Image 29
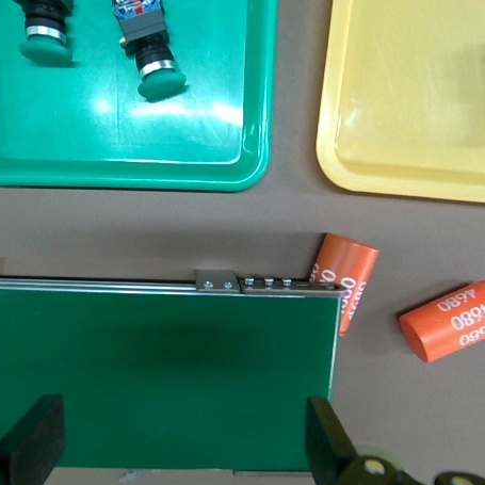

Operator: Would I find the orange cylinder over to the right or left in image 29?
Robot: Right.
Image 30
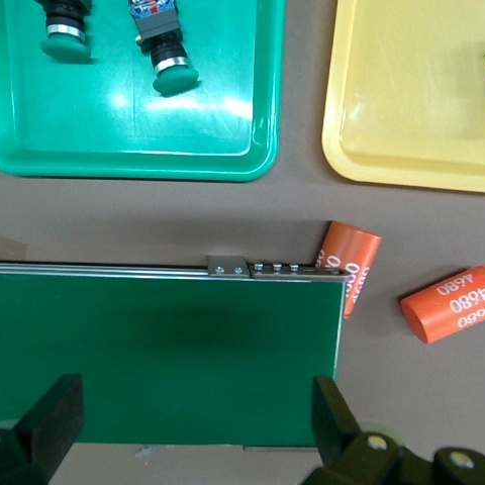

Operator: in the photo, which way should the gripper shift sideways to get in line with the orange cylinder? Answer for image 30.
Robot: Right.
